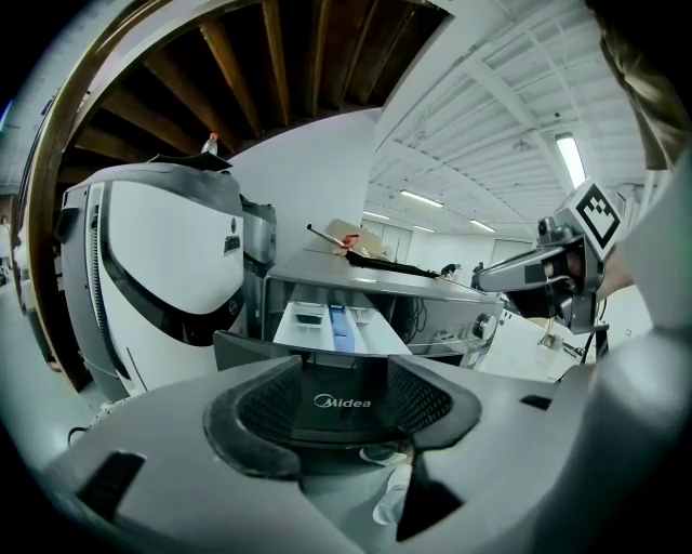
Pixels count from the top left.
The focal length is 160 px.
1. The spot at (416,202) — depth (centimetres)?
Approx. 387.9 centimetres.
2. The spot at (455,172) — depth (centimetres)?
Approx. 225.9 centimetres.
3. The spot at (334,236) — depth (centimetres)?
Approx. 153.7 centimetres.
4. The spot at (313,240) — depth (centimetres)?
Approx. 158.3 centimetres.
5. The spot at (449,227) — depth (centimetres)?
Approx. 494.5 centimetres.
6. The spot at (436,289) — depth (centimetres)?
Approx. 31.4 centimetres.
